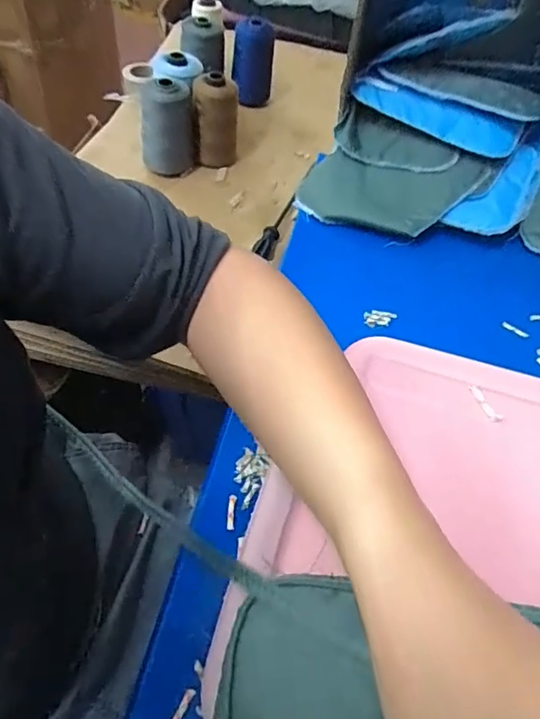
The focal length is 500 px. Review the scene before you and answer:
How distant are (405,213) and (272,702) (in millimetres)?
537

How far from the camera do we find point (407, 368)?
351mm

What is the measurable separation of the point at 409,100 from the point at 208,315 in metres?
0.50

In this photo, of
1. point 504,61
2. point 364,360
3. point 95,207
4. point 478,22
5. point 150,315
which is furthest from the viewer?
point 504,61

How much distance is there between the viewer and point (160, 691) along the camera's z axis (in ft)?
1.11

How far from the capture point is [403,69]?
0.64 m

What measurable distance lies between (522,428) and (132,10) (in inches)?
106.15

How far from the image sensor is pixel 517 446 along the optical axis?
32.1cm

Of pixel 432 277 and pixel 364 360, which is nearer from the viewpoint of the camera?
pixel 364 360

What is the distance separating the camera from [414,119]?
0.63 metres

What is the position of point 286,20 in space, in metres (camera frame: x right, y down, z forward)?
(0.033, -0.693, 0.994)

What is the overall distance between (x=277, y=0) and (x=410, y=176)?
1.913 ft

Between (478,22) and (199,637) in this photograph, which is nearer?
(199,637)

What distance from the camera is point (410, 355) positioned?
35.6 cm

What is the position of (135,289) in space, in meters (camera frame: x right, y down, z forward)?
(-0.081, -0.042, 0.296)

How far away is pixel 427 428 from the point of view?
32.6cm

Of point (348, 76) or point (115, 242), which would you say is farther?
point (348, 76)

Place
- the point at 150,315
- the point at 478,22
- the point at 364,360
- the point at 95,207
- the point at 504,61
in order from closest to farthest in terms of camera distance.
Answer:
the point at 95,207, the point at 150,315, the point at 364,360, the point at 478,22, the point at 504,61

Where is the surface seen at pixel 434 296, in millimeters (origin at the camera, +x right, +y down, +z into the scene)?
(198, -76, 596)

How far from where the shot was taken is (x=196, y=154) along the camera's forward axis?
649 millimetres

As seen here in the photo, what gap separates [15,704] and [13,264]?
366mm

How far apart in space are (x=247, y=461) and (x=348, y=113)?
1.577 feet

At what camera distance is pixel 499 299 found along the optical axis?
22.84 inches
